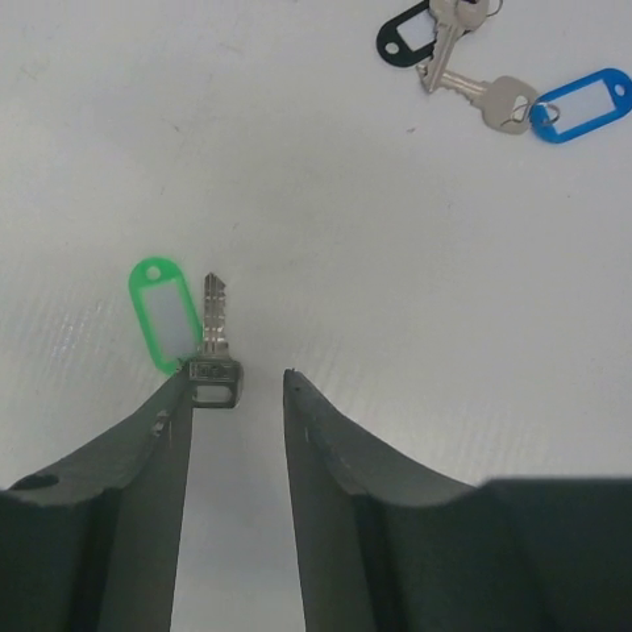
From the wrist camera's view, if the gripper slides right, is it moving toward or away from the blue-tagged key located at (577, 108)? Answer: toward
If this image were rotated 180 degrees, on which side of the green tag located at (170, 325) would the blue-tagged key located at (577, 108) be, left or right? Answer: left
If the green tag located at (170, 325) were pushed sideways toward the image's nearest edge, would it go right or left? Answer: left
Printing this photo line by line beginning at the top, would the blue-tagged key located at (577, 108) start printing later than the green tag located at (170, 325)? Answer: no
